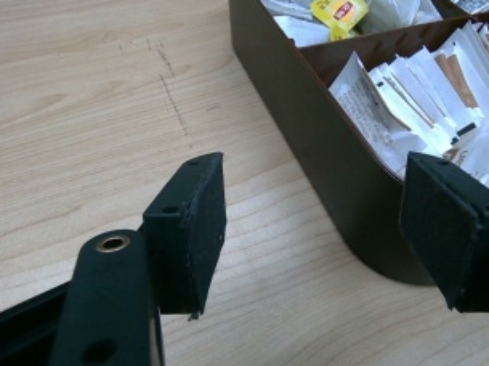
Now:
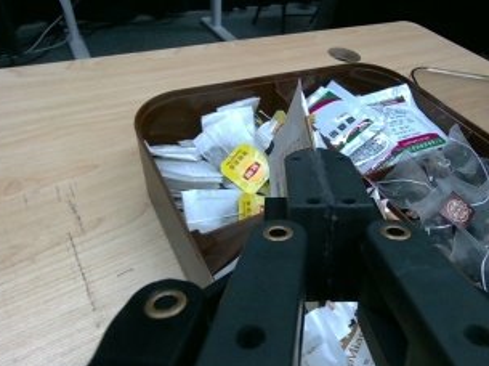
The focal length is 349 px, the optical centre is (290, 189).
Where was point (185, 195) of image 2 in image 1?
[277, 19]
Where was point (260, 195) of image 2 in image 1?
[351, 34]
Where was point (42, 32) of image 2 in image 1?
out of view
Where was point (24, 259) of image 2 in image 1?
[123, 92]
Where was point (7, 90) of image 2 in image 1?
out of view
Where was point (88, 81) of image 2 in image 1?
out of view
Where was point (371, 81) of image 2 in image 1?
out of view
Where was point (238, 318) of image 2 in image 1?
on the gripper
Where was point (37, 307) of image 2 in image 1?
[137, 128]
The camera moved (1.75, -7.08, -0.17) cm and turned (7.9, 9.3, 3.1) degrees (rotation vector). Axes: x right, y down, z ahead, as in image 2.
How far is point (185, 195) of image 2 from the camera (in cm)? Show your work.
Match in image 1: (277, 19)
Lens distortion: small
With the camera's turn undone = (277, 19) rotated by (-7.9, -9.3, -3.1) degrees = (214, 75)
Parallax in y = 75 - 195 = -120 px
Pixels from centre = 75 - 189 = -114 px
Depth = (focal length * move down - pixels from centre * move ahead) / parallax = (349 * (-7.08) - (-114) * (-0.17)) / (-120) = (-2470.92 - 19.38) / (-120) = -2490.3 / (-120) = 20.8 cm
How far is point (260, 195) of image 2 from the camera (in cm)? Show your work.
Match in image 1: (351, 34)
Lens distortion: small
With the camera's turn undone = (351, 34) rotated by (-7.9, -9.3, -3.1) degrees = (285, 89)
Parallax in y = 89 - 195 = -106 px
Pixels from centre = 89 - 189 = -100 px
Depth = (focal length * move down - pixels from centre * move ahead) / parallax = (349 * (-7.08) - (-100) * (-0.17)) / (-106) = (-2470.92 - 17) / (-106) = -2487.92 / (-106) = 23.5 cm
